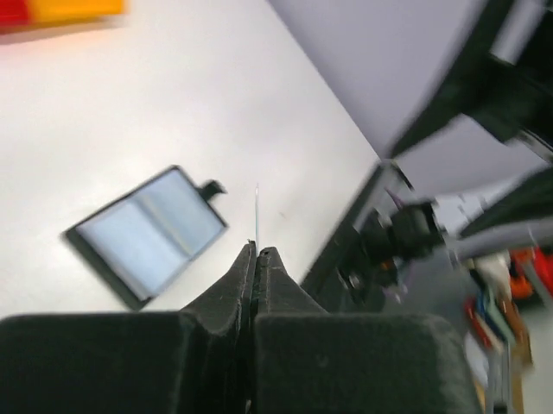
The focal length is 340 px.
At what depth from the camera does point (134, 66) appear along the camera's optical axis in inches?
17.44

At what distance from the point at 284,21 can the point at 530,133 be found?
679 millimetres

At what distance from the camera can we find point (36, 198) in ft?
1.023

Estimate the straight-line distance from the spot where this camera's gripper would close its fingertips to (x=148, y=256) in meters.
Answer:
0.239

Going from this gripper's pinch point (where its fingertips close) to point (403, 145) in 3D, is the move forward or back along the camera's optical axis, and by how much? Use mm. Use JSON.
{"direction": "forward", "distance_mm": 96}

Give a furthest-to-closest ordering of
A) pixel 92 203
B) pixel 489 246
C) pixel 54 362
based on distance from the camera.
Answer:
pixel 489 246 → pixel 92 203 → pixel 54 362

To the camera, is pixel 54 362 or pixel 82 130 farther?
pixel 82 130

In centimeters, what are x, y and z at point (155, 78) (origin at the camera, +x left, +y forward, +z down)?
(16.8, 45.8, -18.0)

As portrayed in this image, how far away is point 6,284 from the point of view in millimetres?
275

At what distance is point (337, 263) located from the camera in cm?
56.0

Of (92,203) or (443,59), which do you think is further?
(443,59)

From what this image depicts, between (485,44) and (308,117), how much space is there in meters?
0.484

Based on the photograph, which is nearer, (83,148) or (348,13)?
(83,148)

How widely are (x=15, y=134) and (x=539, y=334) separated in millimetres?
3143

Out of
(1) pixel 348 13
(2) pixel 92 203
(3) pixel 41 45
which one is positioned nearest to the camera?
(2) pixel 92 203

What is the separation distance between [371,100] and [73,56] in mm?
601

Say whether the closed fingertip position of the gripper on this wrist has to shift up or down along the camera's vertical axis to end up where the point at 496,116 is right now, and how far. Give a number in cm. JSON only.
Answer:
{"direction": "up", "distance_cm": 8.7}

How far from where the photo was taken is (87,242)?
1.053ft

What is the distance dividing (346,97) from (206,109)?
0.416 meters

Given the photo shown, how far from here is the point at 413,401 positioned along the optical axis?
0.029 metres

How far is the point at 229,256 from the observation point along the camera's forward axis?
42.8 centimetres

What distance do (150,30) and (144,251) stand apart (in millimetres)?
337

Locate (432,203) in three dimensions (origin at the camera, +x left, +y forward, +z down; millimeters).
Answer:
(-240, 526, -13)

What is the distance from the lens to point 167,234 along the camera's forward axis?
14.66 inches

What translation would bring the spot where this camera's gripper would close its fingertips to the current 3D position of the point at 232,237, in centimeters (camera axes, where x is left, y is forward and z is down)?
(5.4, 29.2, 1.6)

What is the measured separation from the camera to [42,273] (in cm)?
29.3

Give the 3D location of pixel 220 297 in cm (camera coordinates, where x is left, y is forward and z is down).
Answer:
(1.5, 8.7, 2.2)
